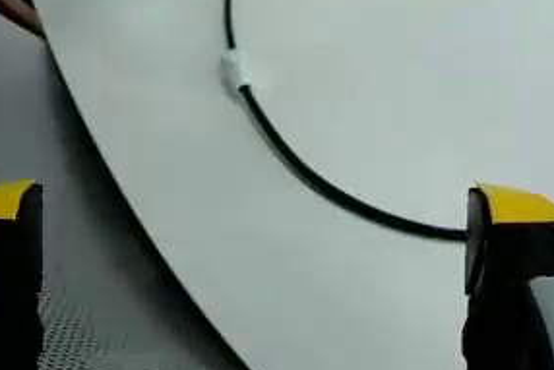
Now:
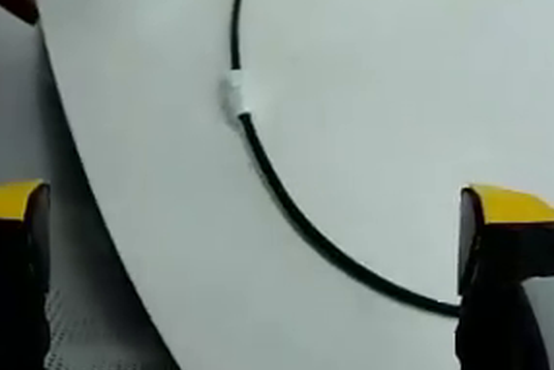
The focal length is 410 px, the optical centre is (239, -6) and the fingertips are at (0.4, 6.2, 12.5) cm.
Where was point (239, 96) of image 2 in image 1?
[238, 71]
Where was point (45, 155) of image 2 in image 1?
[63, 157]
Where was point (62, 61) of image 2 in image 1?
[70, 67]
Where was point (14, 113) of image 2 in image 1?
[30, 119]
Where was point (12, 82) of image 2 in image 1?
[25, 91]
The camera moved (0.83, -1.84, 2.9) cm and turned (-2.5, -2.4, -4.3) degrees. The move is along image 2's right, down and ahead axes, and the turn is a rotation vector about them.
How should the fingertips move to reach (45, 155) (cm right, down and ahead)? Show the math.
Match in image 1: (63, 157)
Lens distortion: too large to triangulate
Depth ≈ 25.8 cm
Right of the camera ≈ -14.2 cm
Down from the camera ≈ 11.8 cm
From the fingertips = (right, down, depth) − fingertips = (-14.2, 11.8, 25.8) − (0.4, 6.2, 12.5) = (-14.6, 5.6, 13.3) cm
Between the fingers? no
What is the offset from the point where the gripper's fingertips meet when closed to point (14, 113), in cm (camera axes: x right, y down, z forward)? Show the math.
Match in image 1: (30, 119)
Lens distortion: too large to triangulate
Depth ≈ 27.5 cm
Right of the camera ≈ -17.6 cm
Down from the camera ≈ 9.3 cm
From the fingertips = (right, down, depth) − fingertips = (-17.6, 9.3, 27.5) − (0.4, 6.2, 12.5) = (-18.0, 3.1, 15.0) cm
Between the fingers? no
